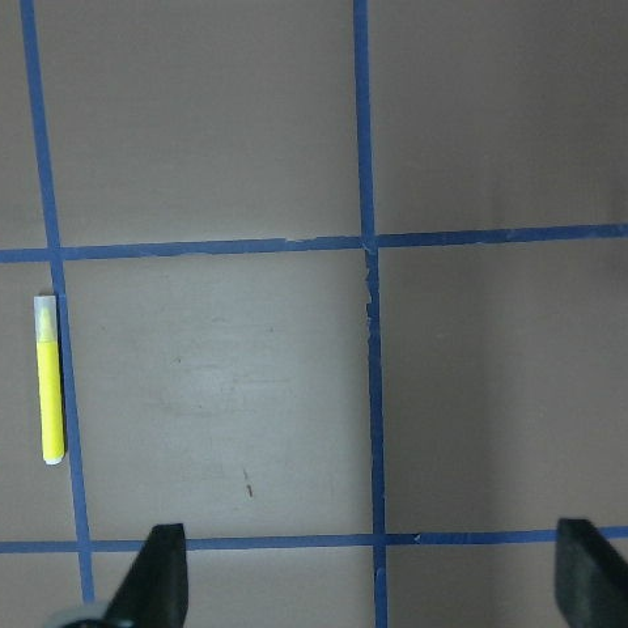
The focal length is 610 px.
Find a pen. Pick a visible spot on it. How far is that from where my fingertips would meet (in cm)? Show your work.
Where the fingertips would meet: pixel (367, 534), depth: about 16.0 cm
Pen: pixel (45, 304), depth: about 46.1 cm
Ahead = object depth - fingertip depth = 46.1 - 16.0 = 30.1 cm
Right of the fingertips: about -22.1 cm
Down from the fingertips: about -6.7 cm
Total distance = sqrt(ahead^2 + right^2 + down^2) = sqrt(30.1^2 + (-22.1)^2 + (-6.7)^2) = 37.9 cm
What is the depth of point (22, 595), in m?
0.503
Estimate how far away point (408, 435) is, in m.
0.477
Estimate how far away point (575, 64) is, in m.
0.437
